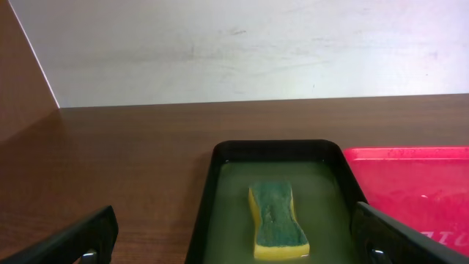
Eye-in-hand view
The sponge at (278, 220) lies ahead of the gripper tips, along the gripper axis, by 0.123 meters.
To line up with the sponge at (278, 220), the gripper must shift right.
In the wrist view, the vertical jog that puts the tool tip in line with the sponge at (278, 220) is 0.131 meters down.
